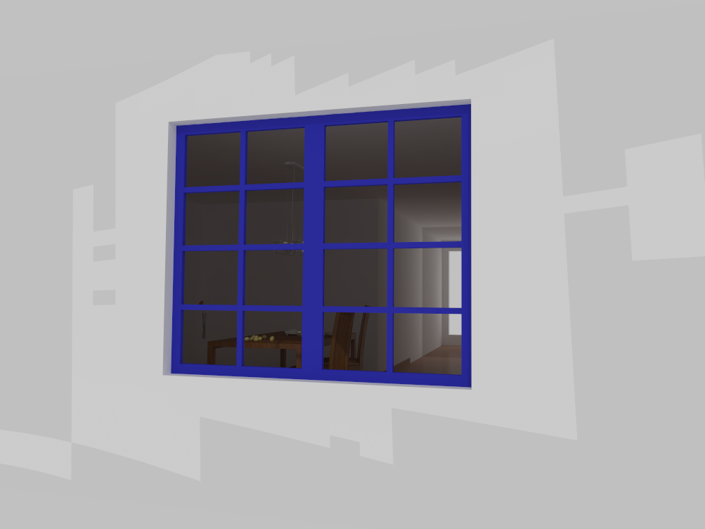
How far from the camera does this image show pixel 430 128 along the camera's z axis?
16.3ft

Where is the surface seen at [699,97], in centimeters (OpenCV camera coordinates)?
(157, -75, 281)

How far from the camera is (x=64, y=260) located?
370 centimetres

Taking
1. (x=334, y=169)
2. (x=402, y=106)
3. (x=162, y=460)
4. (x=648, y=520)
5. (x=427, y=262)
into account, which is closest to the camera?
(x=648, y=520)

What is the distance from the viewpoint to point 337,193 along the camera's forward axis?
26.9ft

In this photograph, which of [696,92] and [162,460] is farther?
[162,460]

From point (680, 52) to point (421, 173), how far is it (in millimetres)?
4020

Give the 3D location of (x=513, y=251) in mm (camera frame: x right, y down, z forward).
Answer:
(776, -63, 3001)

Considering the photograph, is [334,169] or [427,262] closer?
[334,169]

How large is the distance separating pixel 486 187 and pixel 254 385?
1.59 meters

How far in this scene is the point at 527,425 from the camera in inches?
116

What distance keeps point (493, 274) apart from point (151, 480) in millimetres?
2180

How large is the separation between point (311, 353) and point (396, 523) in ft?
3.11

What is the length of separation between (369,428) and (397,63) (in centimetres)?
187

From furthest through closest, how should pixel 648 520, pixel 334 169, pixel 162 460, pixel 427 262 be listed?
pixel 427 262 > pixel 334 169 > pixel 162 460 > pixel 648 520

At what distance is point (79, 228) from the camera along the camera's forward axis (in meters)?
3.68

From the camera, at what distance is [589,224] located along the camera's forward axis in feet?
9.55

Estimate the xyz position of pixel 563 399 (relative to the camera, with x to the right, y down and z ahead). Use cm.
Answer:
(98, 63, 290)

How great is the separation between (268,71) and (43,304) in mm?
1918

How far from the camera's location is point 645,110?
287 centimetres

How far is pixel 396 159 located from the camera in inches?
240

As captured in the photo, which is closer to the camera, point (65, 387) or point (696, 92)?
point (696, 92)

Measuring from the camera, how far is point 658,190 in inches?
112
